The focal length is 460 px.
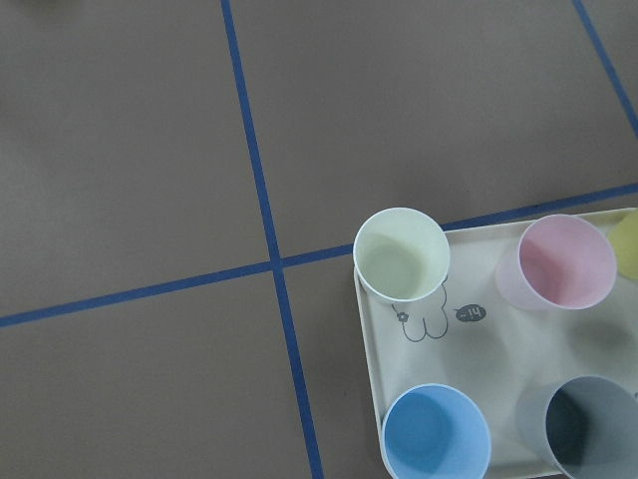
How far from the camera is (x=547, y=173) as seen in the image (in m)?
0.475

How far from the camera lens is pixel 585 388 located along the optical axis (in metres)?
0.363

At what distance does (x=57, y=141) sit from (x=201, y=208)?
7.08 inches

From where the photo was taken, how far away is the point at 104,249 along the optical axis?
0.461 metres

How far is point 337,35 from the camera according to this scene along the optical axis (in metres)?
0.529

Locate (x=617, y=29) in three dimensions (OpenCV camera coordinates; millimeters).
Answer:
(339, -242, 524)

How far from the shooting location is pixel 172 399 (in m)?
0.419

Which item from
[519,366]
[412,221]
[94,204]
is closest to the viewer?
[412,221]

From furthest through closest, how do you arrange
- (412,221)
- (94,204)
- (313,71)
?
(313,71), (94,204), (412,221)

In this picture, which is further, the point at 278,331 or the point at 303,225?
the point at 303,225

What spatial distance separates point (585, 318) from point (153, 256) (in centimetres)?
41.6

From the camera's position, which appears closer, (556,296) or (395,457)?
(395,457)

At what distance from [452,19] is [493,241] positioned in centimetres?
26.8

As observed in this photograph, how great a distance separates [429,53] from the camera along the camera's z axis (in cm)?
52.0

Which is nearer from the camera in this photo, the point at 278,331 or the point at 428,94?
the point at 278,331

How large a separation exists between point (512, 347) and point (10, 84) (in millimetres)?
599

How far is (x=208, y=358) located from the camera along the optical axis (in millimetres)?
428

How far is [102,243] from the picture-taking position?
463 millimetres

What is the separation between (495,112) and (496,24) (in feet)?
0.379

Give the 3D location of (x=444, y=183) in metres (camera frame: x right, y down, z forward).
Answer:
(0.127, -0.060, 0.474)

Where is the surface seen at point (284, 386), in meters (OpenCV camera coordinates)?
(-0.032, 0.131, 0.420)

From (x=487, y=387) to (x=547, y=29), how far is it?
0.404 m

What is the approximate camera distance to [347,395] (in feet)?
1.364
